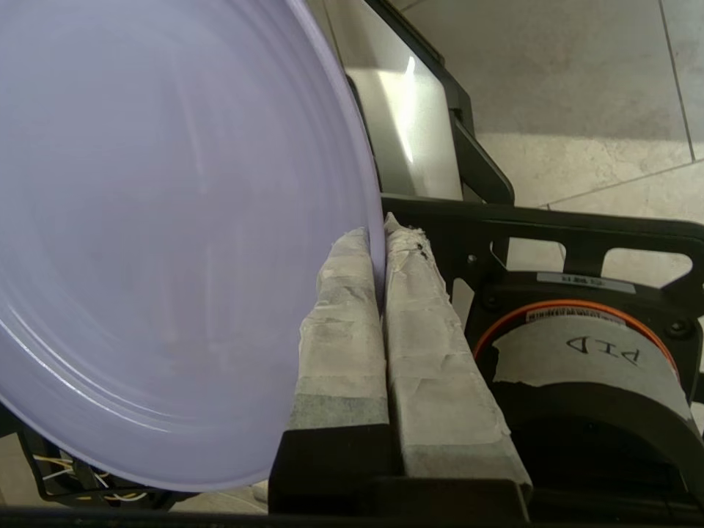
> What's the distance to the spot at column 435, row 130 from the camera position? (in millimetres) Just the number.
489
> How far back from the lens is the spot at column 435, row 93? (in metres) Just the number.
0.478
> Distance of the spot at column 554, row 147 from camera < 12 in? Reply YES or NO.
NO
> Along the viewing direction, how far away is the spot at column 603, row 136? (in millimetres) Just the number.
638
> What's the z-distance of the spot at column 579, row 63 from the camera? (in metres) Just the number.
0.617
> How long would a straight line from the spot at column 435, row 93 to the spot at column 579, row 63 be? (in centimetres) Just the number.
26.8
